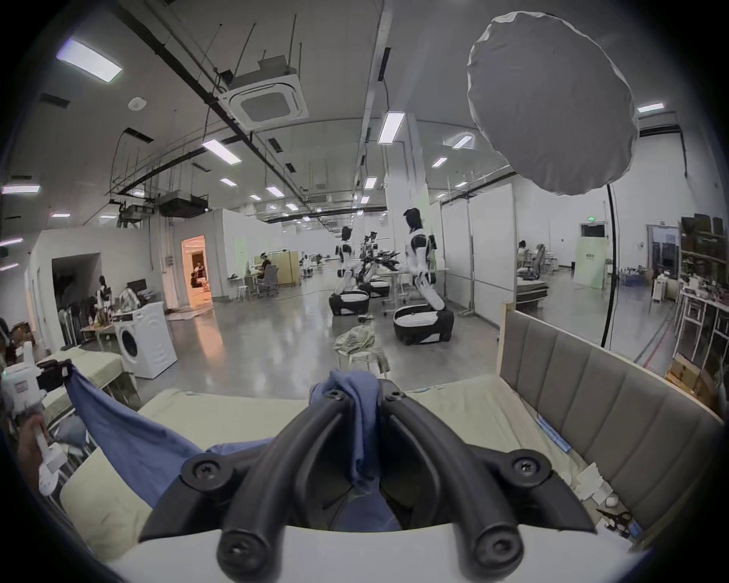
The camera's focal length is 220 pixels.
[request] Camera distance of the point at (176, 242)?
[reply] roughly 18.6 ft
[request] Camera distance of the point at (314, 109)?
[reply] roughly 14.5 ft
[request] Camera distance of the point at (458, 351)?
[reply] roughly 7.1 ft
[request] Camera distance of the point at (471, 303)?
[reply] roughly 10.4 ft
[request] Camera distance of the point at (184, 310)?
[reply] roughly 17.3 ft
[request] Camera distance of the point at (227, 378)?
[reply] roughly 6.4 ft
